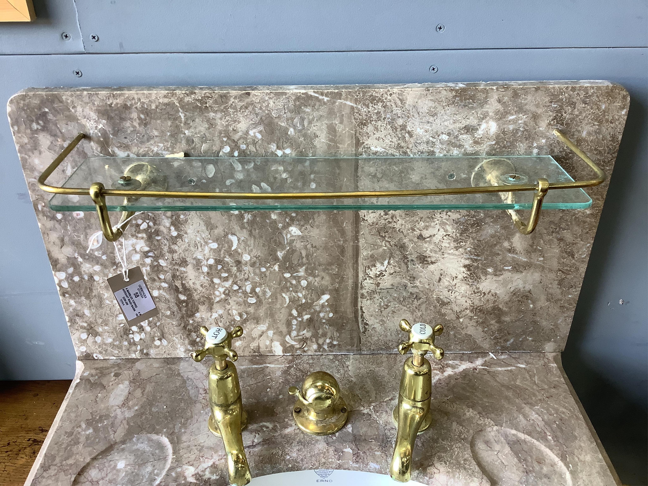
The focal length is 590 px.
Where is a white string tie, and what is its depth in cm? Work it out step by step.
Pixel: (120, 257)
Edges: (113, 226), (124, 281)
Apparent size = √((124 − 113)² + (281 − 226)²) = 56 px
Actual size ≈ 6.7 cm
Depth = focal length × actual size ÷ apparent size = 590 × 6.7 ÷ 56 = 70.6 cm
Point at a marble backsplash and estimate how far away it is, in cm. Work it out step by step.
Pixel: (325, 249)
Edges: (39, 217), (597, 217)
Apparent size = 597 − 39 = 558 px
Actual size ≈ 66.9 cm
Depth = focal length × actual size ÷ apparent size = 590 × 66.9 ÷ 558 = 70.7 cm
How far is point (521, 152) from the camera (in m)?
0.659
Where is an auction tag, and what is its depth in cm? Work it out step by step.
Pixel: (133, 296)
Edges: (120, 273), (145, 320)
Apparent size = √((145 − 120)² + (320 − 273)²) = 53 px
Actual size ≈ 6.4 cm
Depth = focal length × actual size ÷ apparent size = 590 × 6.4 ÷ 53 = 71.2 cm
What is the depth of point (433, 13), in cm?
61.5
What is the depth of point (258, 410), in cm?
71.9
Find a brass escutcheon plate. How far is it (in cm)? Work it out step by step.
Pixel: (322, 424)
Edges: (295, 422), (348, 416)
Apparent size = √((348 − 295)² + (422 − 416)²) = 53 px
Actual size ≈ 6.3 cm
Depth = focal length × actual size ÷ apparent size = 590 × 6.3 ÷ 53 = 70.1 cm
